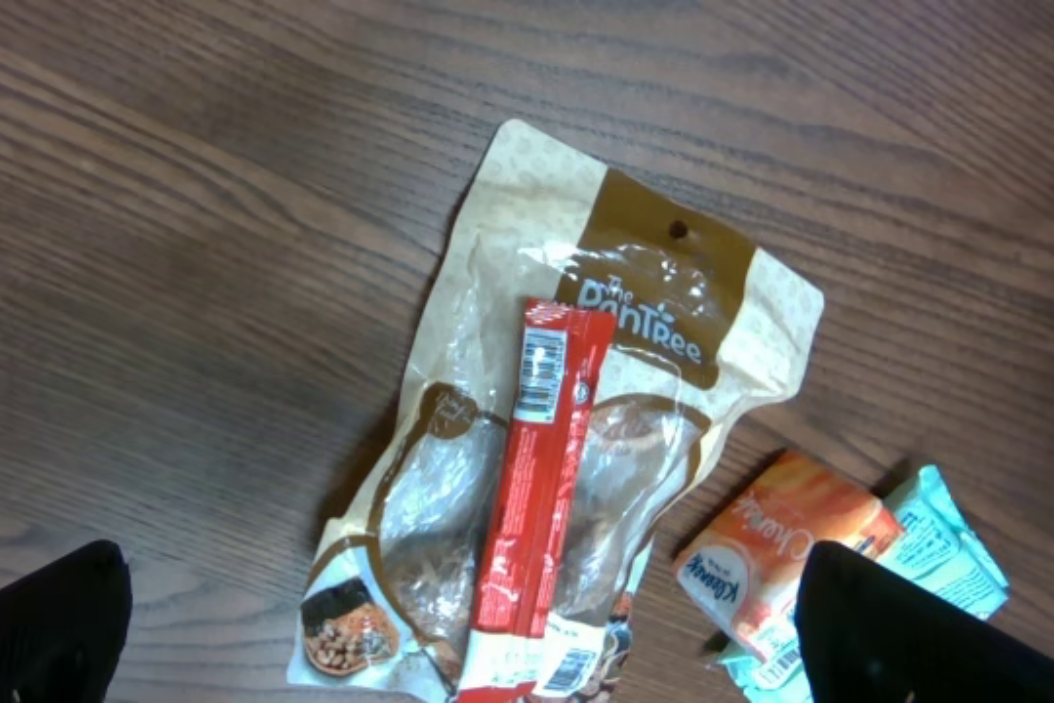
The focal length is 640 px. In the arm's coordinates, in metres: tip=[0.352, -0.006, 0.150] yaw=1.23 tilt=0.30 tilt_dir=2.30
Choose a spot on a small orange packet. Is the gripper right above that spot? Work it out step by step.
Small orange packet: at (799, 506)
Spot straight below the gripper: (392, 360)
Offset right in the image ≈ 0.159 m
Offset up in the image ≈ -0.056 m
Image right, in the arm's axes = (cos(yaw), sin(yaw)) = (cos(1.23), sin(1.23)) = (0.334, 0.942)
Image up, in the arm's axes = (-sin(yaw), cos(yaw)) = (-0.942, 0.334)
Move = offset right * image right + offset up * image up = 0.159 * (0.334, 0.942) + (-0.056) * (-0.942, 0.334) = (0.106, 0.131) m
New position = tip + move = (0.352, -0.006) + (0.106, 0.131) = (0.458, 0.125) m
Distance to move = sqrt(0.106^2 + 0.131^2) = 0.169 m
Lined up (within 0.02 m)? 0.169 >= 0.02, so no
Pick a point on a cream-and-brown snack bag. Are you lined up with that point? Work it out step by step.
Cream-and-brown snack bag: at (570, 235)
Spot straight below the gripper: (392, 360)
Offset right in the image ≈ 0.064 m
Offset up in the image ≈ 0.049 m
Image right, in the arm's axes = (cos(yaw), sin(yaw)) = (cos(1.23), sin(1.23)) = (0.334, 0.942)
Image up, in the arm's axes = (-sin(yaw), cos(yaw)) = (-0.942, 0.334)
Move = offset right * image right + offset up * image up = 0.064 * (0.334, 0.942) + 0.049 * (-0.942, 0.334) = (-0.025, 0.077) m
New position = tip + move = (0.352, -0.006) + (-0.025, 0.077) = (0.327, 0.071) m
Distance to move = sqrt((-0.025)^2 + 0.077^2) = 0.081 m
Lined up (within 0.02 m)? 0.081 >= 0.02, so no
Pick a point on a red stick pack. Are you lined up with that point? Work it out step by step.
Red stick pack: at (565, 330)
Spot straight below the gripper: (392, 360)
Offset right in the image ≈ 0.058 m
Offset up in the image ≈ 0.016 m
Image right, in the arm's axes = (cos(yaw), sin(yaw)) = (cos(1.23), sin(1.23)) = (0.334, 0.942)
Image up, in the arm's axes = (-sin(yaw), cos(yaw)) = (-0.942, 0.334)
Move = offset right * image right + offset up * image up = 0.058 * (0.334, 0.942) + 0.016 * (-0.942, 0.334) = (0.004, 0.060) m
New position = tip + move = (0.352, -0.006) + (0.004, 0.060) = (0.356, 0.054) m
Distance to move = sqrt(0.004^2 + 0.060^2) = 0.060 m
Lined up (within 0.02 m)? 0.060 >= 0.02, so no
